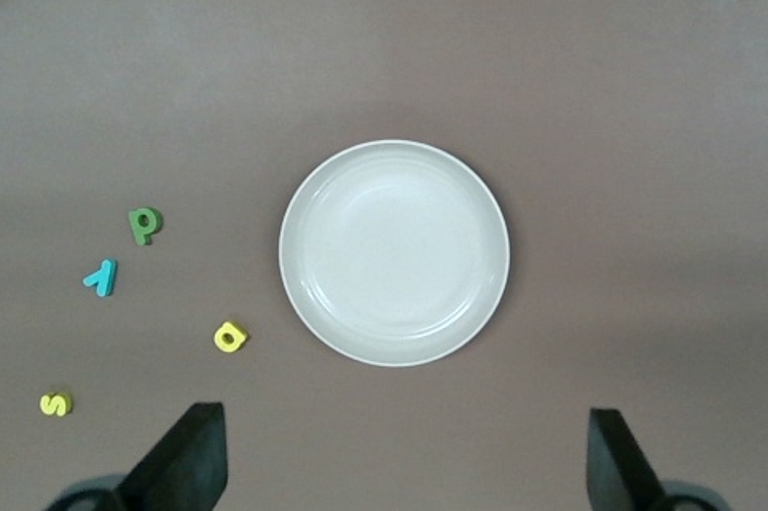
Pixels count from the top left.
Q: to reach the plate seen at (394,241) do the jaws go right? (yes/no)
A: No
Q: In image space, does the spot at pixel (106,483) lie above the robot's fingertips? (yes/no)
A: No
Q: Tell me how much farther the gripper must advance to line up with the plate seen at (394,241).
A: About 0.384 metres
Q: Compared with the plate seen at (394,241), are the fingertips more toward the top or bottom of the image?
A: Bottom
